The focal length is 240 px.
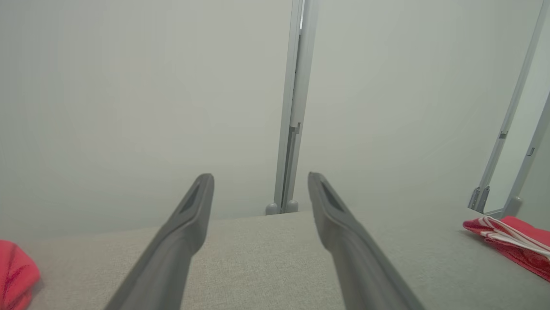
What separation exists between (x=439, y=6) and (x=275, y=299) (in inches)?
37.13

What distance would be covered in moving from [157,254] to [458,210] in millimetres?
682

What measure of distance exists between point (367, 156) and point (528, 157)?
0.671m

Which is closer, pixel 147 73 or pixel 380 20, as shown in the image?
pixel 147 73

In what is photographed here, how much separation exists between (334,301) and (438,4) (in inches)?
35.68

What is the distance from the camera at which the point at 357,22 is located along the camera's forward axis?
2.231ft

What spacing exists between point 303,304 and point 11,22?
70.6cm

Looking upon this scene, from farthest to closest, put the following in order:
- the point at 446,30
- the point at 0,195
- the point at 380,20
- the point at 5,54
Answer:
the point at 446,30 > the point at 380,20 > the point at 0,195 > the point at 5,54

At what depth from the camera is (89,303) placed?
22.8cm

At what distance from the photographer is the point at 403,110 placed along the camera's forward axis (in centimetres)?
82.4

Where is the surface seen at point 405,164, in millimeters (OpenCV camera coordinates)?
(490, 37, 906)

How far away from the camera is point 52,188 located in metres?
0.520

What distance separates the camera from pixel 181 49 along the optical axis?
21.46 inches

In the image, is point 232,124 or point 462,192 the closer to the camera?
point 232,124

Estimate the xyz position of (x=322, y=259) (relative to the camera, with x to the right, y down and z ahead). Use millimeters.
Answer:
(66, 146, 329)

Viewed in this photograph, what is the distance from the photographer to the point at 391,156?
0.872m

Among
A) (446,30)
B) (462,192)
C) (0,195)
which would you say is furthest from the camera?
(462,192)

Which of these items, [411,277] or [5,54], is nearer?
[411,277]

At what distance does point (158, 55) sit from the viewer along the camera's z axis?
20.88 inches

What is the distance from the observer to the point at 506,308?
0.886ft

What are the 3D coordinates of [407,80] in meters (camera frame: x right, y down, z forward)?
(0.433, -0.242, 0.793)

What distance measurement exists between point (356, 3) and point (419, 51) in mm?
276

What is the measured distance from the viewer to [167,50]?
53.5 centimetres
